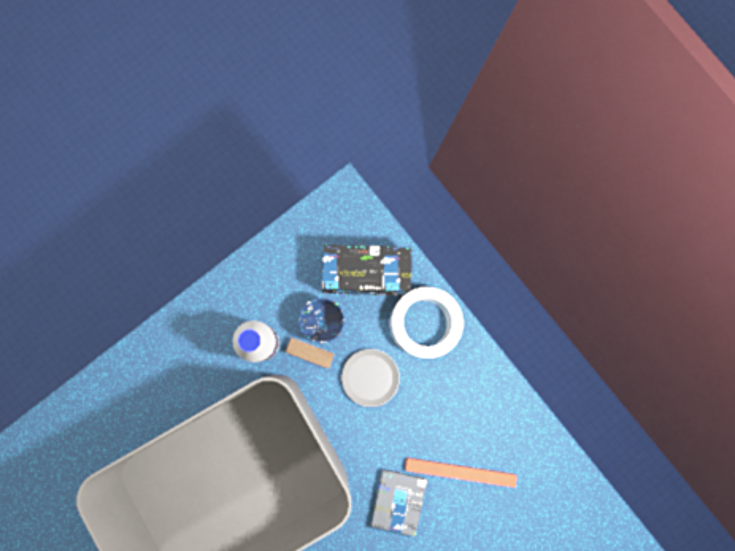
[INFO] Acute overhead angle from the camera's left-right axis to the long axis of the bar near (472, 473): 8°
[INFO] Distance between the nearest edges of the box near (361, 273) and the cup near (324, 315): 1.3 cm
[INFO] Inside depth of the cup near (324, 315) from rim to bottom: 5.9 cm
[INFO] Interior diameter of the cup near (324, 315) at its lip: 6.5 cm
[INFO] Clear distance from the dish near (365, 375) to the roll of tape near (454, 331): 2.2 cm
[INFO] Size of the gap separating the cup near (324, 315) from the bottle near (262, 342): 4.0 cm
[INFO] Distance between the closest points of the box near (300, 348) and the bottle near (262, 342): 1.4 cm
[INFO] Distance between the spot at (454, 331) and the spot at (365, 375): 15.6 cm
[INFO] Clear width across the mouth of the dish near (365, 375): 8.7 cm
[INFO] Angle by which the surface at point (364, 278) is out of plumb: 90°
